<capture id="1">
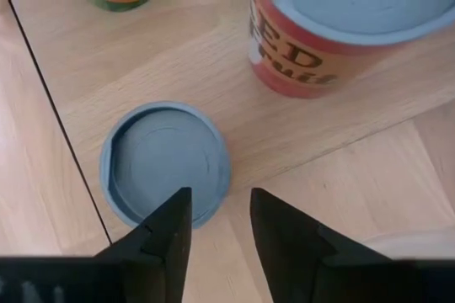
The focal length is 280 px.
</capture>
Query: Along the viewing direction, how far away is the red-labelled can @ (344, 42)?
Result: Roughly 0.070 m
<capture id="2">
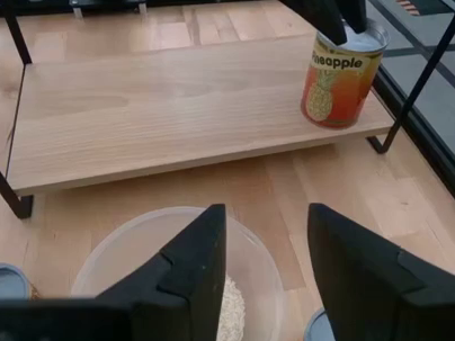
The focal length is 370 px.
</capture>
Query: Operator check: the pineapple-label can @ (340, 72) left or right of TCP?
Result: Right
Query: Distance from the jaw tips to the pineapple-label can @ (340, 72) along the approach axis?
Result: Roughly 0.265 m
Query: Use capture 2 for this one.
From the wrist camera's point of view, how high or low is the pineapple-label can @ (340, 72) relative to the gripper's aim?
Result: 0.011 m up
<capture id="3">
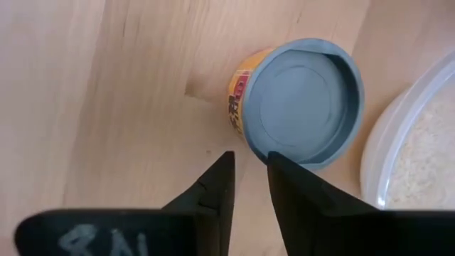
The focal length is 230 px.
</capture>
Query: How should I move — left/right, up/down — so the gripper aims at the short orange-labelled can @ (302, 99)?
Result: 0.025 m right, 0.030 m up
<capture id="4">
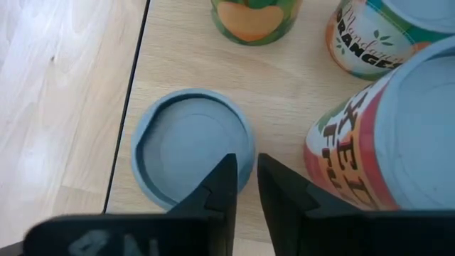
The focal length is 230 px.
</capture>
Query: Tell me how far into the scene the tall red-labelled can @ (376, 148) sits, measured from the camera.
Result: Roughly 0.065 m
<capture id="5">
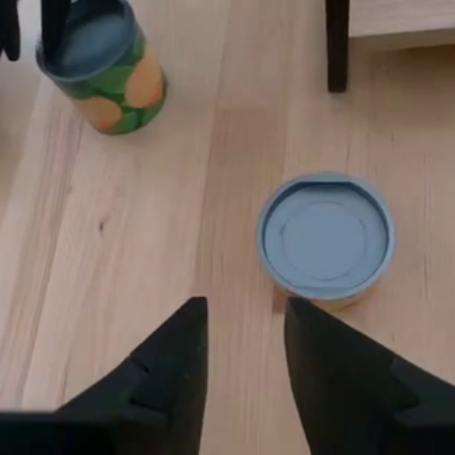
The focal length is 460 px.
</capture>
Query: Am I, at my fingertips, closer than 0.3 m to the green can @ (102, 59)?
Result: Yep
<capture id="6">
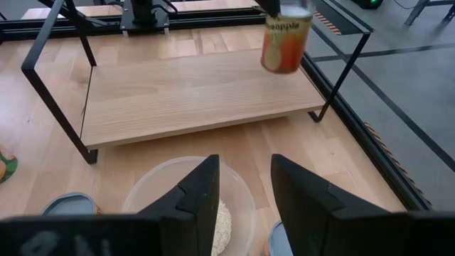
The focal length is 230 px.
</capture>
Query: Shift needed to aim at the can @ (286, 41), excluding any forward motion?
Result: 0.074 m right, 0.054 m up
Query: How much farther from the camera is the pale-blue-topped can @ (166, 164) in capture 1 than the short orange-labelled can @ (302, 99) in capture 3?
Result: 0.021 m
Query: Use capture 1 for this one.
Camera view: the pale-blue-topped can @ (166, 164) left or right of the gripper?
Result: Left
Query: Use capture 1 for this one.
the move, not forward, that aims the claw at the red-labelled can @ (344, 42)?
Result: 0.027 m right, 0.057 m up
